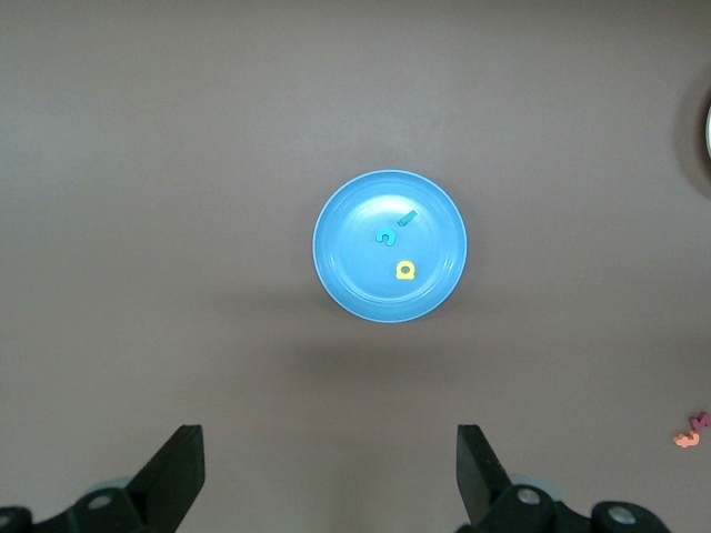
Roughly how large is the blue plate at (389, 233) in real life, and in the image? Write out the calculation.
True size ~ 19.5 cm
Opposite edges: (313, 246), (466, 246)
Size in pixels = 466 - 313 = 153 px
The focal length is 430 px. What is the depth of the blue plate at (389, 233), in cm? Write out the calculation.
Distance = focal length * true size / size in pixels = 430 * 19.5 / 153 = 54.8 cm
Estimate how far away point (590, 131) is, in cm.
54.4
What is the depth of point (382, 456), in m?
0.62
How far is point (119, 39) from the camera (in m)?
0.55
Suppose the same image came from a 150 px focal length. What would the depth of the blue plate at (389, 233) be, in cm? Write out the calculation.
Distance = focal length * true size / size in pixels = 150 * 19.5 / 153 = 19.1 cm
